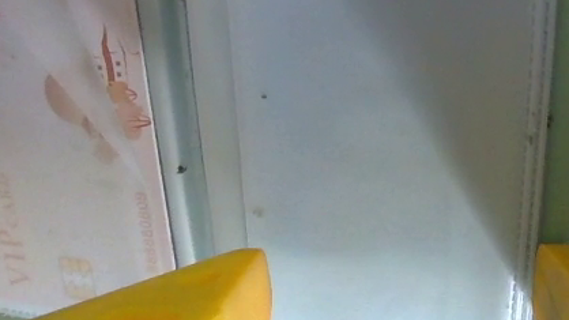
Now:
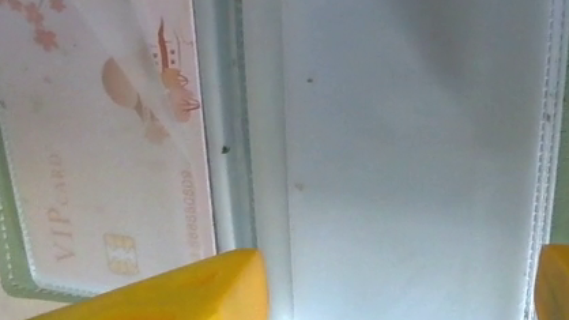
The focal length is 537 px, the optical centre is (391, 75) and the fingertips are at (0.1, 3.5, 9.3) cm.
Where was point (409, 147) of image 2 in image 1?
[376, 169]
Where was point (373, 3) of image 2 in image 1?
[330, 9]
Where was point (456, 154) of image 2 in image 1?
[429, 177]
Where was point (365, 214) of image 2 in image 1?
[331, 242]
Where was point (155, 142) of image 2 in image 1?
[105, 161]
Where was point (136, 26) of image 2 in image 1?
[78, 36]
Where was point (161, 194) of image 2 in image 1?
[115, 216]
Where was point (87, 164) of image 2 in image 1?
[36, 184]
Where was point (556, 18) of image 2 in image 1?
[538, 26]
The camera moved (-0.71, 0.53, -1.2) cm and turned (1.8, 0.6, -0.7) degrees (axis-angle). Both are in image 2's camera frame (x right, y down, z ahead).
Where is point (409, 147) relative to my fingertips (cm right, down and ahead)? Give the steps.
Match in image 1: (376, 169)
Lens distortion: small
With the camera's turn undone = (376, 169) rotated by (-1.8, -0.6, 0.7) degrees = (369, 186)
Parallax in x = 369 - 409 = -40 px
Pixels from centre = 369 - 391 = -22 px
Depth = (focal length * move right - pixels from centre * move ahead) / parallax = (537 * (-0.71) - (-22) * (-1.2)) / (-40) = (-381.27 - 26.4) / (-40) = -407.67 / (-40) = 10.2 cm
Right of the camera = (x - centre x) * depth / focal length = (409 - 391) * 10.2 / 537 = 0.3 cm
Down from the camera = (y - centre y) * depth / focal length = (147 - 75) * 10.2 / 537 = 1.4 cm
Offset = (right, down, depth) - fingertips = (0.3, 1.4, 10.2) - (0.1, 3.5, 9.3) = (0.2, -2.1, 0.9) cm
Would closing now pinch that exact spot? no
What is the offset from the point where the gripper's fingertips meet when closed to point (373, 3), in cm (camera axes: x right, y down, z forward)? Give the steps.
Match in image 1: (330, 9)
Lens distortion: small
With the camera's turn undone = (330, 9) rotated by (-1.8, -0.6, 0.7) degrees = (325, 25)
Parallax in x = 325 - 373 = -48 px
Pixels from centre = 325 - 391 = -66 px
Depth = (focal length * move right - pixels from centre * move ahead) / parallax = (537 * (-0.71) - (-66) * (-1.2)) / (-48) = (-381.27 - 79.2) / (-48) = -460.47 / (-48) = 9.6 cm
Right of the camera = (x - centre x) * depth / focal length = (373 - 391) * 9.6 / 537 = -0.3 cm
Down from the camera = (y - centre y) * depth / focal length = (3 - 75) * 9.6 / 537 = -1.3 cm
Offset = (right, down, depth) - fingertips = (-0.3, -1.3, 9.6) - (0.1, 3.5, 9.3) = (-0.4, -4.8, 0.3) cm
Would closing now pinch that exact spot? no
